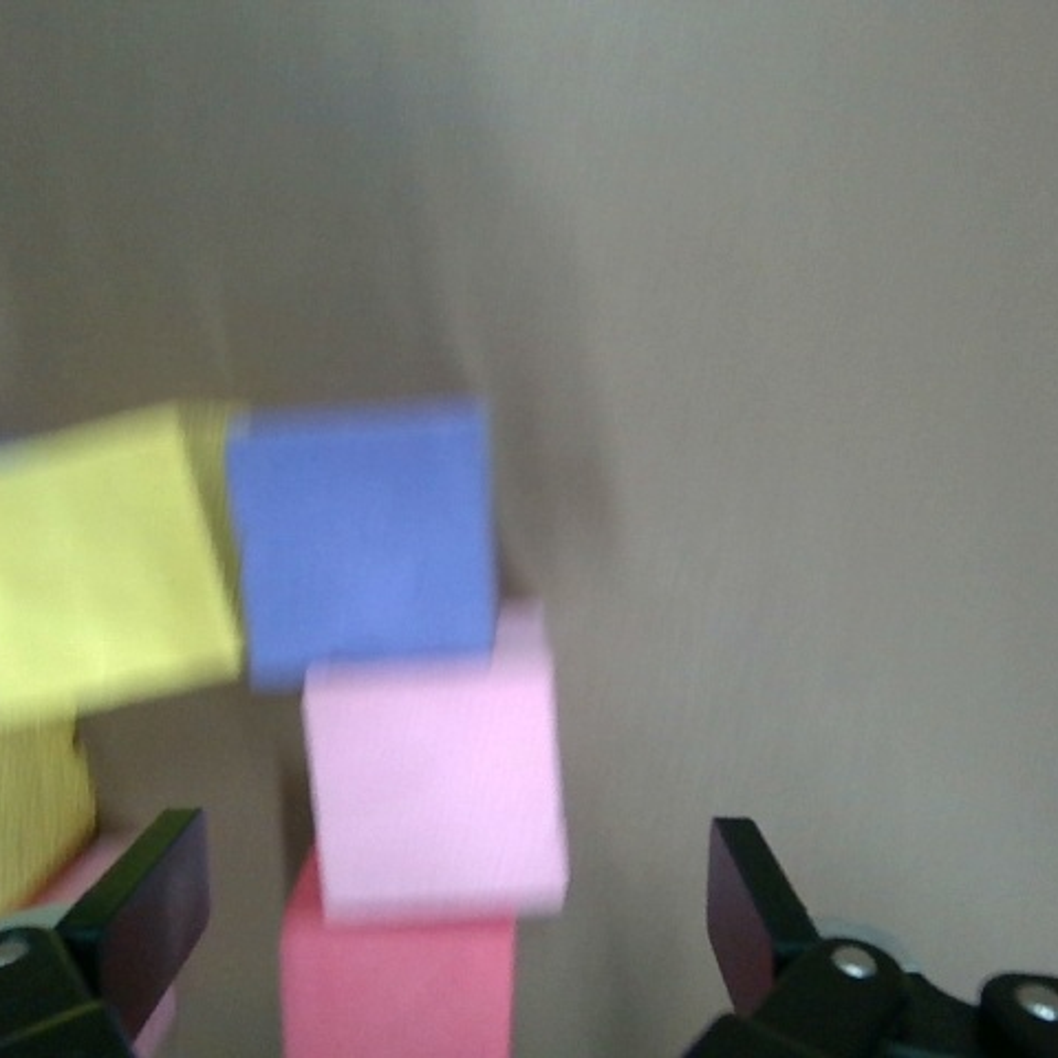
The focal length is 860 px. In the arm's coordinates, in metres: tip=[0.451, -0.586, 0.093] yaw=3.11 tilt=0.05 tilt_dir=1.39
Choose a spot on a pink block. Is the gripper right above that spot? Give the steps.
Pink block: pixel (366, 990)
Going straight down, the gripper lands at: (472, 775)
Gap right in the picture ≈ -0.027 m
Gap up in the picture ≈ -0.053 m
Picture right, in the arm's axes = (cos(yaw), sin(yaw)) = (cos(3.11), sin(3.11)) = (-1.000, 0.032)
Picture up, in the arm's axes = (-sin(yaw), cos(yaw)) = (-0.032, -1.000)
Move = gap right × picture right + gap up × picture up = -0.027 × (-1.000, 0.032) + (-0.053) × (-0.032, -1.000) = (0.029, 0.052) m
Target = tip + move = (0.451, -0.586) + (0.029, 0.052) = (0.480, -0.534) m
Length of the move = √(0.029² + 0.052²) = 0.060 m
Lined up (within 0.02 m)? 0.060 ≥ 0.02, so no
